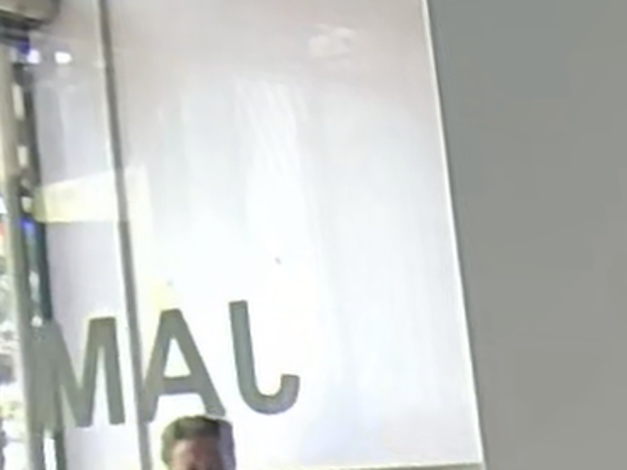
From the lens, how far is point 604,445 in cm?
44.2

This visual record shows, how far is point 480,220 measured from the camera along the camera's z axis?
46.2 centimetres

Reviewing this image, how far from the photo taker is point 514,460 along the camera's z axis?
0.46 metres

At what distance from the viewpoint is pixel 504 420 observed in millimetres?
458

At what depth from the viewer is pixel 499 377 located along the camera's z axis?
0.46 metres

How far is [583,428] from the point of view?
1.460 ft

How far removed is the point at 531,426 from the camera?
1.487 ft
